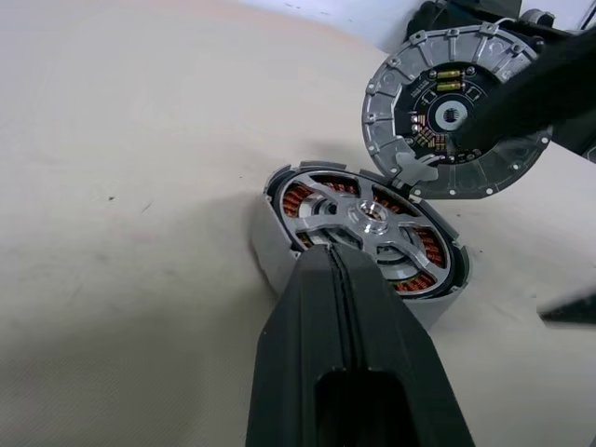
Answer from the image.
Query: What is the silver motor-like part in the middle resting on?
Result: It is resting on a pale, flat surface.
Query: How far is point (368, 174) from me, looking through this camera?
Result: 0.189 meters
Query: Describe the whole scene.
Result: A silver motor-like part with a spoked top sits on a pale surface. Near it, at the upper right, is a round metal piece with a dark circuit board in its center. Dark gripper parts reach in from the bottom and the right.
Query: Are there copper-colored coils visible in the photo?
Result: Yes, copper-colored coils can be seen through the openings of the metal part.
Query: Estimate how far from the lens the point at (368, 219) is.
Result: 0.158 meters
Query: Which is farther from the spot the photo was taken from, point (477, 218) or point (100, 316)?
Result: point (477, 218)
